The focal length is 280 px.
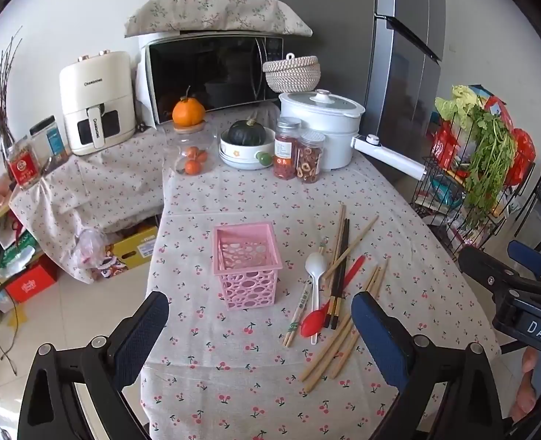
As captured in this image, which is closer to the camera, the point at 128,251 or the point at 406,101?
the point at 128,251

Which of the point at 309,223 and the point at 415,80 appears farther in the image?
the point at 415,80

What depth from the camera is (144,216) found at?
67.2 centimetres

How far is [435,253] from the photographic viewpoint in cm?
38.6

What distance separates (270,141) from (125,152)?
43.5 centimetres

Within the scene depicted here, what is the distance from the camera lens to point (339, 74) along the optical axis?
0.695 m

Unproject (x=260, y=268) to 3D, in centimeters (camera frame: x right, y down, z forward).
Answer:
(-1.0, 5.3, 24.4)

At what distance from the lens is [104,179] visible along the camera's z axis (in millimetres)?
535

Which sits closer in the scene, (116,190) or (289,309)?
(289,309)

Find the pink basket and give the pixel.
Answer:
(247,265)

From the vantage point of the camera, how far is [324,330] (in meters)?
0.286

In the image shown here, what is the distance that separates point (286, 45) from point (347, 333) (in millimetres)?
900

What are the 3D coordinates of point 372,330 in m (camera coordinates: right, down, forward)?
(0.041, 0.043, 0.075)

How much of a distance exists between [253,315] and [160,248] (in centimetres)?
21.6

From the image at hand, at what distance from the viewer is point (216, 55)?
522 millimetres

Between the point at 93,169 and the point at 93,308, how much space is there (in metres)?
0.465

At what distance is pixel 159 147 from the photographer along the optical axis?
62.1 cm

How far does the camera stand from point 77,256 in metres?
0.458
